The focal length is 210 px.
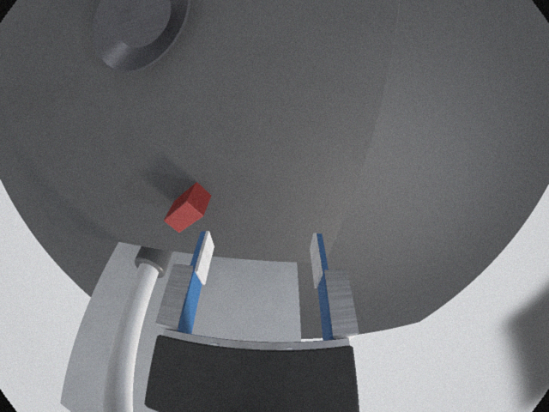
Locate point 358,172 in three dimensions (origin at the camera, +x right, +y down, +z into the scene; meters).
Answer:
(0.121, -0.048, 0.278)

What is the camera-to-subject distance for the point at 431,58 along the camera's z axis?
684 mm

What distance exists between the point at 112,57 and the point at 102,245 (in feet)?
8.51

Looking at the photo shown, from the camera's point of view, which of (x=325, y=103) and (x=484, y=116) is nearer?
(x=325, y=103)

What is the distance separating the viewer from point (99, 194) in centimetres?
30.6

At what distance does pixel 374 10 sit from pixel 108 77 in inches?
13.55

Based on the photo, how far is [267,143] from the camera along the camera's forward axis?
253 millimetres

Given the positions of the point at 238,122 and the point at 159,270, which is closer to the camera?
the point at 238,122

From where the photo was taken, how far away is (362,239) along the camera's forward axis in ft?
5.28

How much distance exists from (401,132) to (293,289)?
1055 mm

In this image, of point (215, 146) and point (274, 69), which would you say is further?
point (215, 146)

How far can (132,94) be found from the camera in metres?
0.20

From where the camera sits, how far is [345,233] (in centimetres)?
155.8

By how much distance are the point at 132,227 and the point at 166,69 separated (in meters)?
0.33

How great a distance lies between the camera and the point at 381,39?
6.20 inches

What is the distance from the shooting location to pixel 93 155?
0.825 ft

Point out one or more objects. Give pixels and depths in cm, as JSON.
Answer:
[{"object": "block", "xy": [188, 208], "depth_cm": 26.1}]

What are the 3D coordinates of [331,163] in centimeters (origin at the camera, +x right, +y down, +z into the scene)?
(7.8, -5.8, 27.0)
